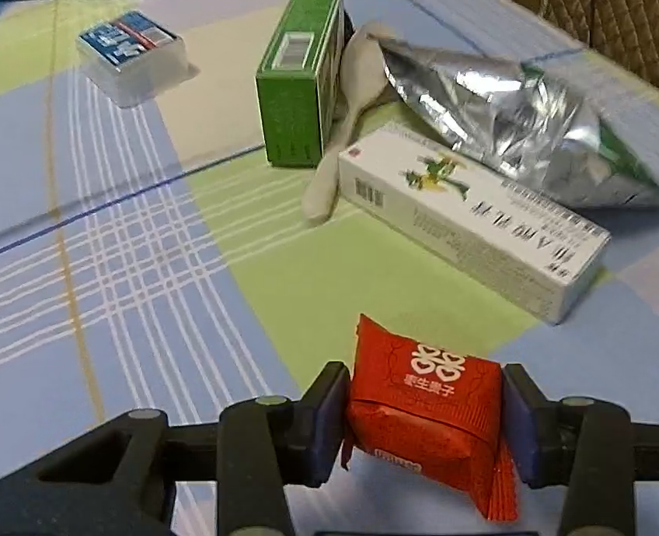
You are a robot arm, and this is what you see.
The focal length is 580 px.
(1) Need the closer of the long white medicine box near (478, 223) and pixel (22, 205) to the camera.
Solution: Should be the long white medicine box near (478, 223).
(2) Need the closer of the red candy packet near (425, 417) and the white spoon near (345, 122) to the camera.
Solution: Should be the red candy packet.
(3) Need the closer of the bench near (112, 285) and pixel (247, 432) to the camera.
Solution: Should be pixel (247, 432).
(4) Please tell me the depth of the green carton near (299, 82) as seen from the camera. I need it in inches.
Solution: 10.5 in, roughly.
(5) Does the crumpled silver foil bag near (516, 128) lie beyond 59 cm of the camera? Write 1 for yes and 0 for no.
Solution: 0
